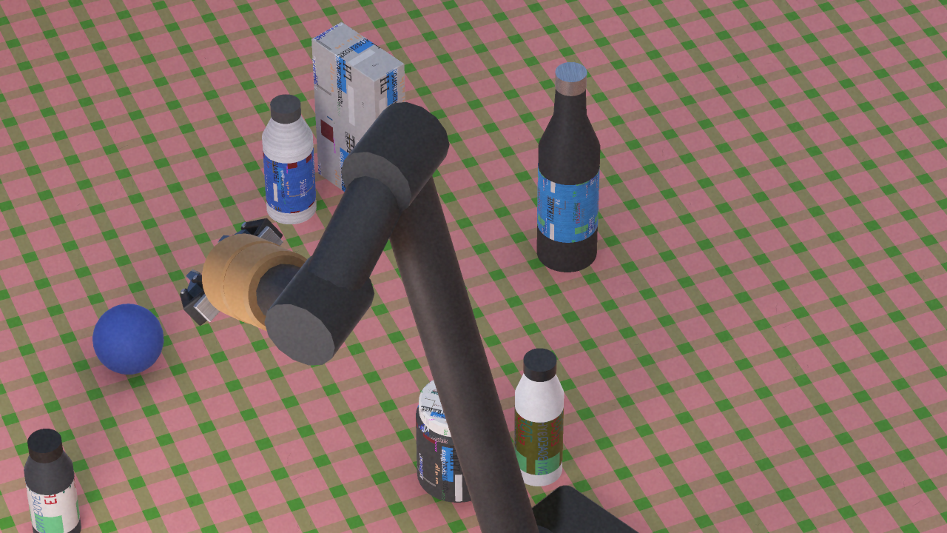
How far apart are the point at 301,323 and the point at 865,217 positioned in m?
0.954

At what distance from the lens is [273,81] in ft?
10.543

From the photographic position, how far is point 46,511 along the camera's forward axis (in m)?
2.700

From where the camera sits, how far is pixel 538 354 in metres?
2.709

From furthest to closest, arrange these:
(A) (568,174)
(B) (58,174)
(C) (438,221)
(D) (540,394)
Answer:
1. (B) (58,174)
2. (A) (568,174)
3. (D) (540,394)
4. (C) (438,221)

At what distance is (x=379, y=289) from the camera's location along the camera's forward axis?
2979 millimetres

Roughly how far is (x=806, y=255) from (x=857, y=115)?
227 millimetres

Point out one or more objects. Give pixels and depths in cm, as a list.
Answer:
- ball (128, 339): 284.6 cm

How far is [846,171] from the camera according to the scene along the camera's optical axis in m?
3.105

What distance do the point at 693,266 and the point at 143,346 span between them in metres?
0.555

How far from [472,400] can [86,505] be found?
20.01 inches

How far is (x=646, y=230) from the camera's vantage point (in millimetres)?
3040

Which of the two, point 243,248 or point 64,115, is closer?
point 243,248

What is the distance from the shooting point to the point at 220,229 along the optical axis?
304.3 cm

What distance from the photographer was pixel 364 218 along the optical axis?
227.9cm

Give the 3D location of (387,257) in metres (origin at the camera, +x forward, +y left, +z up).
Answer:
(3.011, 0.086, 0.008)

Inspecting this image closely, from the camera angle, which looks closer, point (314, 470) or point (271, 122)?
point (314, 470)

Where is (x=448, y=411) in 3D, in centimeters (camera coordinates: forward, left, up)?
(243.4, 2.0, -11.6)
